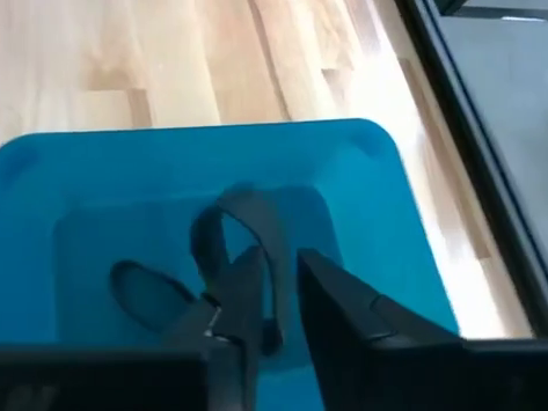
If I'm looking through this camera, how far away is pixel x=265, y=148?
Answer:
The camera is separated from pixel x=265, y=148 by 0.194 m.
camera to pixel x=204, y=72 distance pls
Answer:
From the viewpoint of this photo, pixel x=204, y=72 is 0.256 m away.
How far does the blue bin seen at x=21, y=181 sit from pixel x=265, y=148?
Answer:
The real-world distance between pixel x=265, y=148 and the blue bin seen at x=21, y=181 is approximately 0.112 m.
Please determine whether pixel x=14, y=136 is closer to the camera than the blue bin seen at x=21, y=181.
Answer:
No
